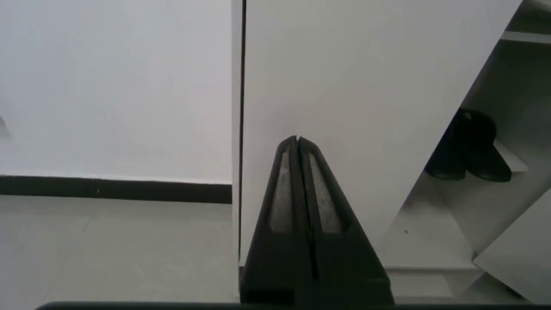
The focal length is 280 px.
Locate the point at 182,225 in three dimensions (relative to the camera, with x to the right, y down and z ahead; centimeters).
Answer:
(-21.2, 15.6, 65.1)

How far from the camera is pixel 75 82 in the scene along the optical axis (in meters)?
0.512

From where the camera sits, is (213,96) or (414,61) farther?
(213,96)

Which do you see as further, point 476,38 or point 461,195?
point 461,195

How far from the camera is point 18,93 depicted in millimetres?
525

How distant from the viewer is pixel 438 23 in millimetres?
227

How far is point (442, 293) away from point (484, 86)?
0.423 meters

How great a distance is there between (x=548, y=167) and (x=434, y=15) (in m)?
0.343

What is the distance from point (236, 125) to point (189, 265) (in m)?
0.430

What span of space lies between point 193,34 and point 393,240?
1.690ft

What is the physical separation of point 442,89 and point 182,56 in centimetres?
40.2

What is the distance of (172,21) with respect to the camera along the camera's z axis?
0.452m

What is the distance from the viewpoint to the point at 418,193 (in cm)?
62.4

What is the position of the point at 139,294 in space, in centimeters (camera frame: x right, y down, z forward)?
(-25.9, 26.3, 53.9)

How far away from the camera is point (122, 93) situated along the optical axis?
1.730ft

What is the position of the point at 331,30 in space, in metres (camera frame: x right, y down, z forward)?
(0.046, -0.102, 0.225)

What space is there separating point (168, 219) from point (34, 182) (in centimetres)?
31.8

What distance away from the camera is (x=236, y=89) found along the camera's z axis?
9.75 inches

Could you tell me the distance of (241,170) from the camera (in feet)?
1.027

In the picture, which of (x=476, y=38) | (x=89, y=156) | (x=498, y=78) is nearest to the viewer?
(x=476, y=38)

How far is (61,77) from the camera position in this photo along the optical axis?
50.6 cm

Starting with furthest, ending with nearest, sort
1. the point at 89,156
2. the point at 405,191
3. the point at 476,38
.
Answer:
the point at 89,156
the point at 405,191
the point at 476,38
